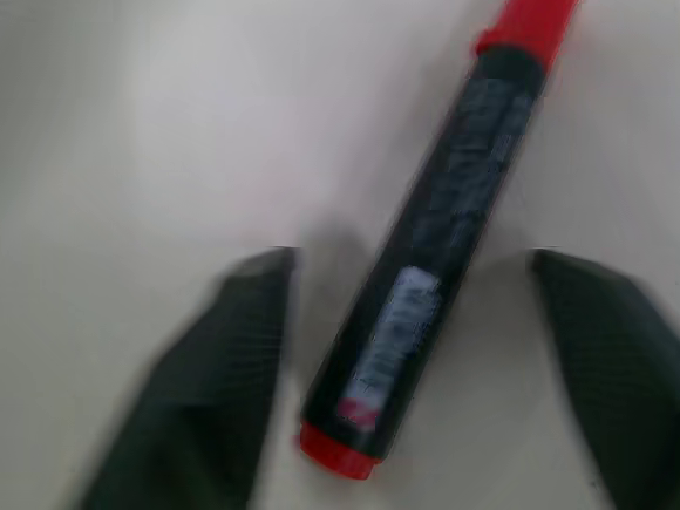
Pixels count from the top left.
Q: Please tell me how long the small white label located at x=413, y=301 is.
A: Judging from the image, the small white label located at x=413, y=301 is about 0.031 m long.
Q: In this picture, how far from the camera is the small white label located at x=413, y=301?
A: Relative to the camera, the small white label located at x=413, y=301 sits at a depth of 0.088 m.
